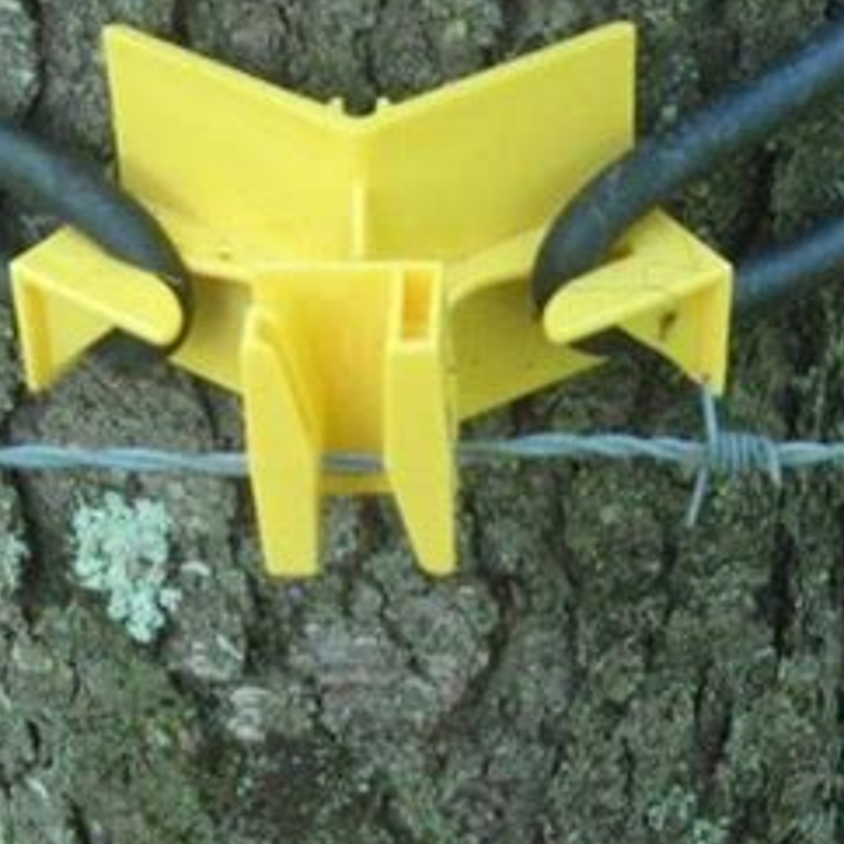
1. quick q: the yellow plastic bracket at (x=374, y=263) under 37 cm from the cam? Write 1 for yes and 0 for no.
0
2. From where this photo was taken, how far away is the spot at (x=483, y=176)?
62.1 cm
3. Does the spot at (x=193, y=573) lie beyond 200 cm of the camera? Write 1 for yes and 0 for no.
0
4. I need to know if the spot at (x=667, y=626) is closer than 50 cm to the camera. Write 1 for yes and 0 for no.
0
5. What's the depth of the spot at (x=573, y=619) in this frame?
67.1 cm
